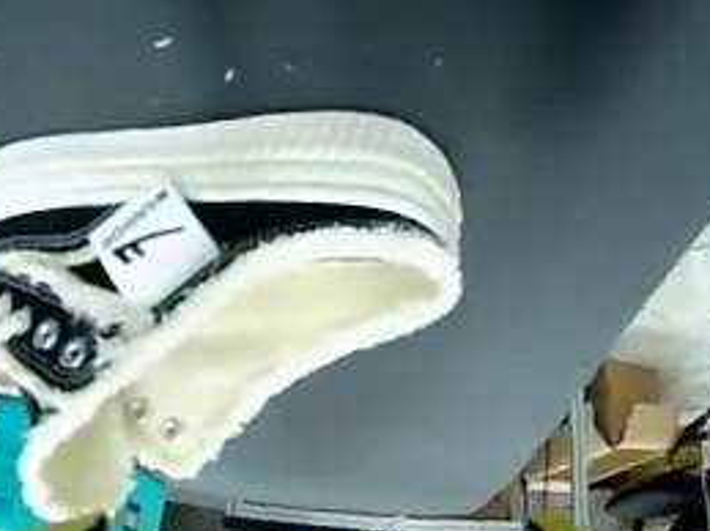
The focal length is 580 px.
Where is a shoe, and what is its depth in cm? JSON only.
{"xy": [143, 283], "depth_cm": 18.0}
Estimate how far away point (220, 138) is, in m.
0.192
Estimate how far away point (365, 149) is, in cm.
18.0
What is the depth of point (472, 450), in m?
0.493
